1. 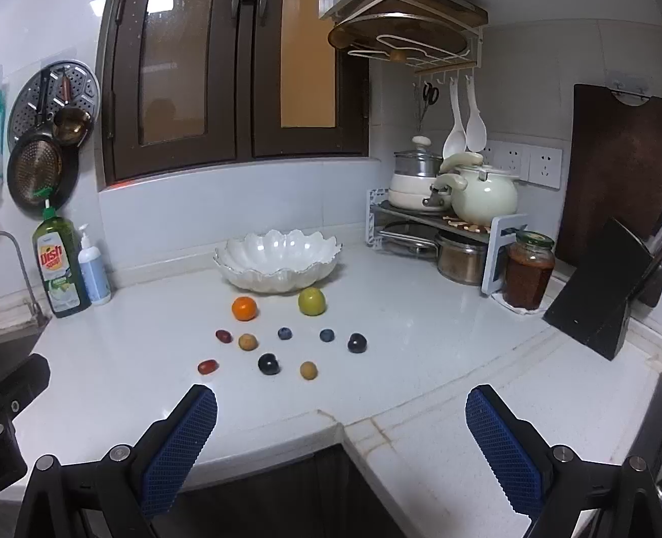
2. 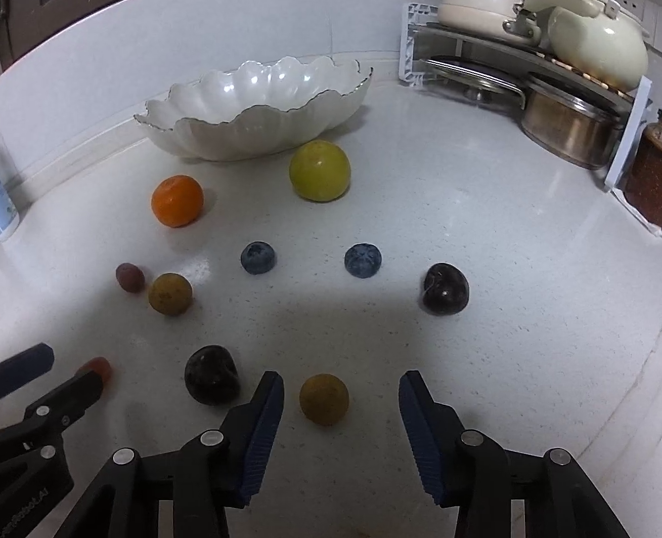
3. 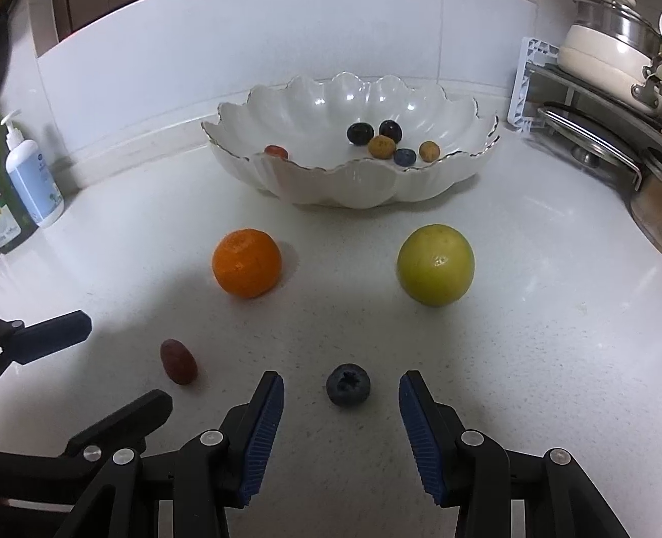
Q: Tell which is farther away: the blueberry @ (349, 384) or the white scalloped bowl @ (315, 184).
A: The white scalloped bowl
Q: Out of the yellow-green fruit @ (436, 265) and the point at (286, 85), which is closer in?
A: The yellow-green fruit @ (436, 265)
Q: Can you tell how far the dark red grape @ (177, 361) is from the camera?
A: 6.1 inches
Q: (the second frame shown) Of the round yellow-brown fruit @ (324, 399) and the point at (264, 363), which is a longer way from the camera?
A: The point at (264, 363)
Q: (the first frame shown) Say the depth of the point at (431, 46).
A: 20.9 inches
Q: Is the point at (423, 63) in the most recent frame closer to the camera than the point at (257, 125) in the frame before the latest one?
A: No
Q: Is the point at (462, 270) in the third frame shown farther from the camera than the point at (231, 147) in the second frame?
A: No
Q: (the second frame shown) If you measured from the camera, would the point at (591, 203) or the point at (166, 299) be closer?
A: The point at (166, 299)
